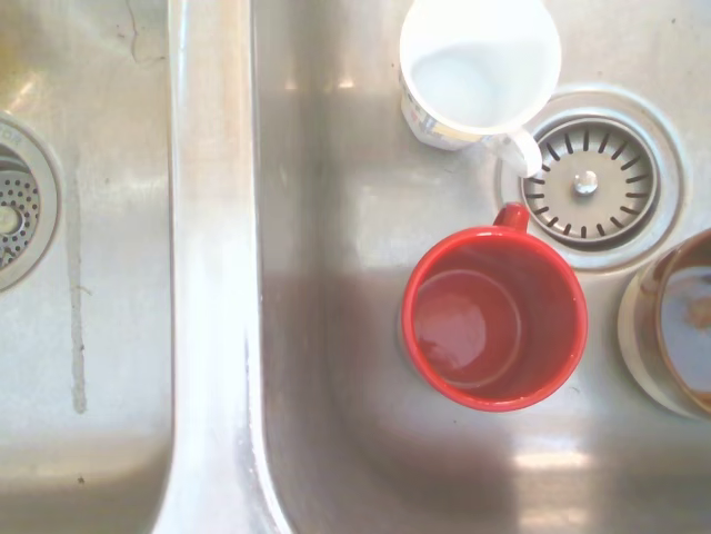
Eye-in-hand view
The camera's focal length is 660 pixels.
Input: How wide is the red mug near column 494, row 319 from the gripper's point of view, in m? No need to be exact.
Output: ~0.09 m
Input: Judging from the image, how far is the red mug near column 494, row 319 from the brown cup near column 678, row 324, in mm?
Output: ~114 mm
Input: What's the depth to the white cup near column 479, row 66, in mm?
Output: ~413 mm
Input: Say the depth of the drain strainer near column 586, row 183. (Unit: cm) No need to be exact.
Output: ~43 cm
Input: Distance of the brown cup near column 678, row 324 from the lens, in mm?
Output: ~421 mm
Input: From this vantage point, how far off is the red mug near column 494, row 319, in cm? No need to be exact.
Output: ~42 cm
